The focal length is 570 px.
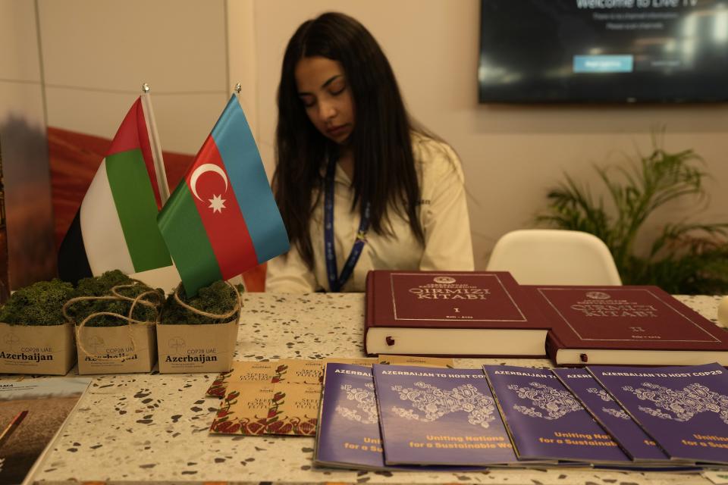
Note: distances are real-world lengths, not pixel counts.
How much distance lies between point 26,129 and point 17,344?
1117mm

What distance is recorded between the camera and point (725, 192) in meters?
3.05

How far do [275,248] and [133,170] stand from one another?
28 centimetres

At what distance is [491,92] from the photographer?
2.87 metres

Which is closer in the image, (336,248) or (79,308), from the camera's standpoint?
(79,308)

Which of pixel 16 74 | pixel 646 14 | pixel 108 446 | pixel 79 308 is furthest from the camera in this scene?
pixel 646 14

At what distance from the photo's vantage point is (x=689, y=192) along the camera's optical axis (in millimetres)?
2967

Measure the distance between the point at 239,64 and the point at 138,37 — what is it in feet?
1.65

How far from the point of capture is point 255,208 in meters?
0.94

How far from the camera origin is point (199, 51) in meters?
1.96

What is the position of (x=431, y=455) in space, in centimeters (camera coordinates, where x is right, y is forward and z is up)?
(8, 64, -24)

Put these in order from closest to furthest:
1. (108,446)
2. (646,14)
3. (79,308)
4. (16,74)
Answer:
(108,446) → (79,308) → (16,74) → (646,14)

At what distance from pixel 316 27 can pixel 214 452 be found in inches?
52.1

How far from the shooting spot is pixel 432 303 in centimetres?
104

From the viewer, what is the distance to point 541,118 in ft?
9.78

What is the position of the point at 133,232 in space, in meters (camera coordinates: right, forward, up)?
(-0.39, 0.98, 0.02)

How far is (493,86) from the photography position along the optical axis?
2861mm

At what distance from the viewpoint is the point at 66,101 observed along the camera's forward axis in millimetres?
1859

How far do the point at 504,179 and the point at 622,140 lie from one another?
0.64 meters

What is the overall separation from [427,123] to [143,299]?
2.35 meters

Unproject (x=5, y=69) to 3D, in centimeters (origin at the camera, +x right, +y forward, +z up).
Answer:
(-101, 160, 49)

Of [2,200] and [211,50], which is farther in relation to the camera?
[211,50]
